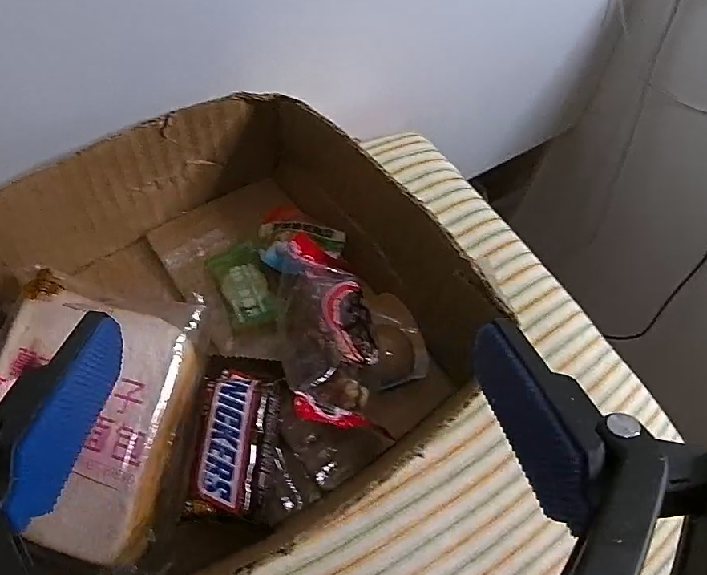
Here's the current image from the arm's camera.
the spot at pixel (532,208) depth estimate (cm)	65.3
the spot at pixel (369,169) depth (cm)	20.2
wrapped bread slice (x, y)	(133,436)
